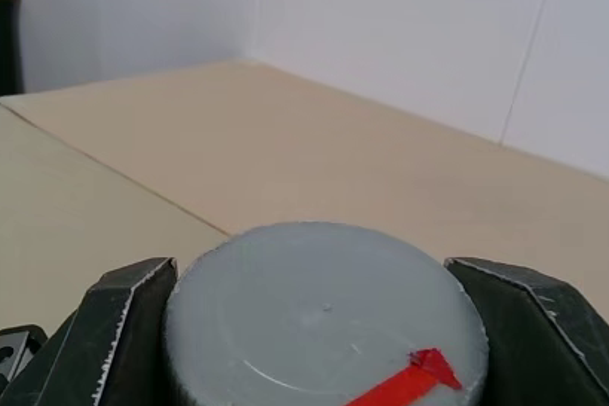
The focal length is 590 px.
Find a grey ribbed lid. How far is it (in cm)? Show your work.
Location: (290, 320)
Endpoints: (168, 360), (486, 360)
Size in the image = 486 - 168 = 318 px
Physical size ≈ 4.2 cm
Distance from the camera = focal length × physical size / size in the image = 590 × 4.2 / 318 = 7.8 cm
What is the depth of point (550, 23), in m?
0.66
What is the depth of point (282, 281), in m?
0.09
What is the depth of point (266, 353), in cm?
7.5
